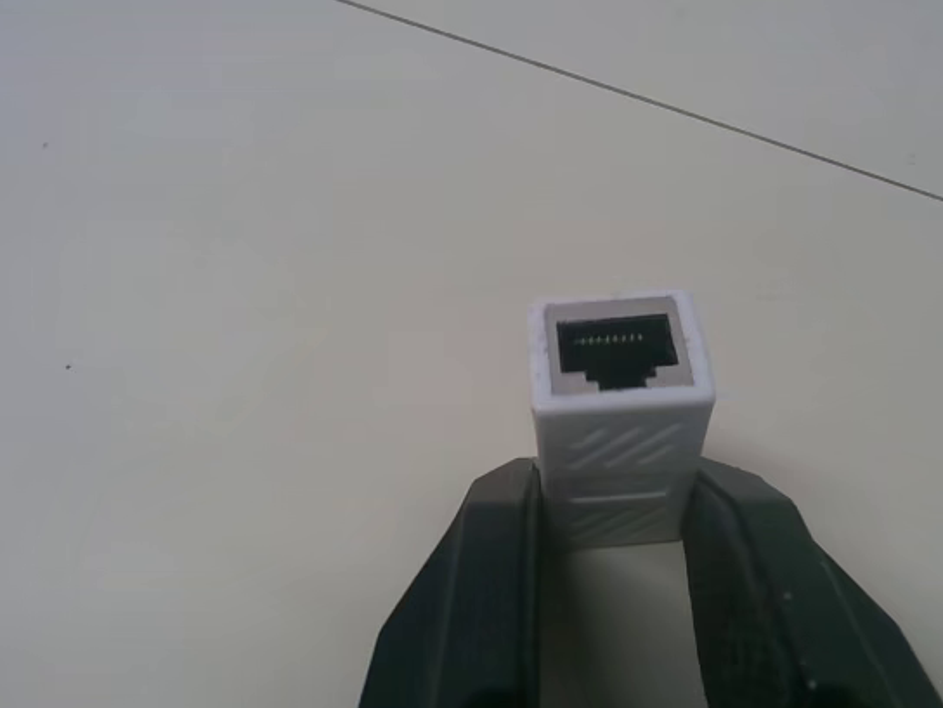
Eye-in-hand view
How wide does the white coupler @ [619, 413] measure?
2.0 cm.
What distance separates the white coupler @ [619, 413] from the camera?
7.6 cm.
